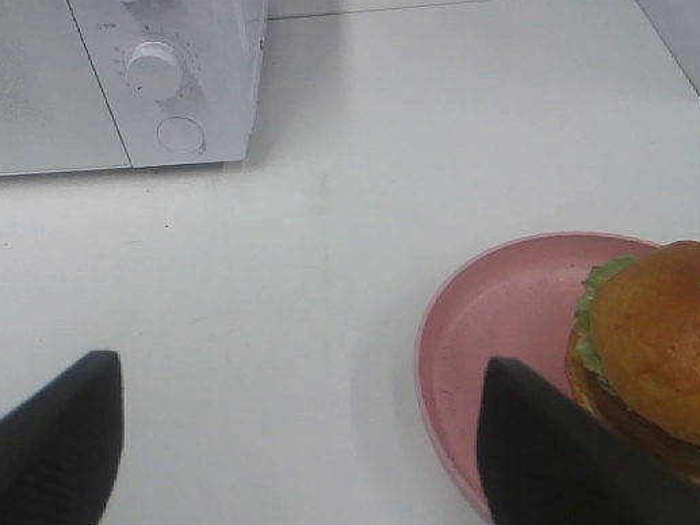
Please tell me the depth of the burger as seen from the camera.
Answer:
10.5 inches
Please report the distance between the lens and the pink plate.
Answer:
16.4 inches
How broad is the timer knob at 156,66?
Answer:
1.5 inches
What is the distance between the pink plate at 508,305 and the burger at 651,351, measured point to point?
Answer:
5.9 inches
